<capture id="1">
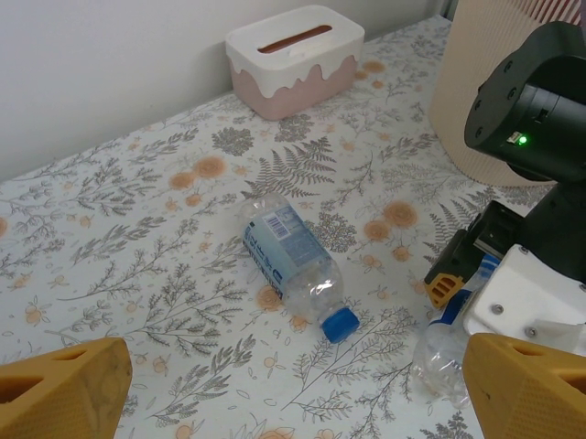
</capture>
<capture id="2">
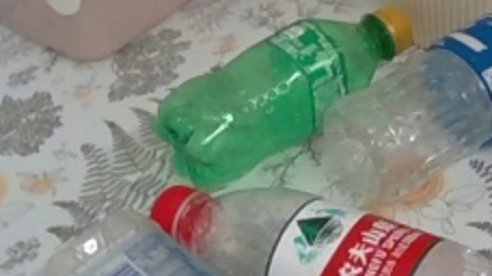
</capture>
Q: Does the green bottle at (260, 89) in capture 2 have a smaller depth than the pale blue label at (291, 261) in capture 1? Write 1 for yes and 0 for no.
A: 0
